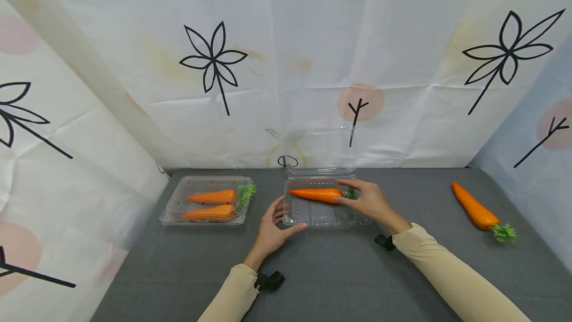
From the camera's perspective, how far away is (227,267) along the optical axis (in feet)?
1.59

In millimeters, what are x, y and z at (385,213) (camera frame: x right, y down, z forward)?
(200, 120, 429)

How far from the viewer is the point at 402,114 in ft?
1.78

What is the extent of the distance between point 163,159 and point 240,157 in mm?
270

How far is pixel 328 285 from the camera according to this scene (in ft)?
1.49

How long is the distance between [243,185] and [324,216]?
237mm

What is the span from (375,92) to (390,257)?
42.9 cm

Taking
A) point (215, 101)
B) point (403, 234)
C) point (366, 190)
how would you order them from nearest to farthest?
point (403, 234) < point (366, 190) < point (215, 101)

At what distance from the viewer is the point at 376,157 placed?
0.64 meters

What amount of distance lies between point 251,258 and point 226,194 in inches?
8.68

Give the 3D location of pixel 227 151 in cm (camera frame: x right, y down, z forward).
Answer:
(-19.1, -3.3, 66.8)

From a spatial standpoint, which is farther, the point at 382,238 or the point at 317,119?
the point at 317,119

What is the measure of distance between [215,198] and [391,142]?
1.759ft

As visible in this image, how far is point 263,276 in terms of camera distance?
0.43 m

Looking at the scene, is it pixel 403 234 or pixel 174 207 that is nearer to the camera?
pixel 403 234

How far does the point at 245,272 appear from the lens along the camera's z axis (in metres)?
0.41

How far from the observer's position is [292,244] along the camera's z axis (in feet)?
1.69

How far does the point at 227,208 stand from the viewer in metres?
0.56

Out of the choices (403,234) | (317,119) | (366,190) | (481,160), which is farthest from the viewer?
(481,160)

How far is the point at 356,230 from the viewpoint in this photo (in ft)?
1.75

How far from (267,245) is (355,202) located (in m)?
0.22

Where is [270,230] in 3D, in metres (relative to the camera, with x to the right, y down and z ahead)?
(-0.038, 0.176, 0.472)

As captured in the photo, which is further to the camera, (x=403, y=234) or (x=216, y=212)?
(x=216, y=212)
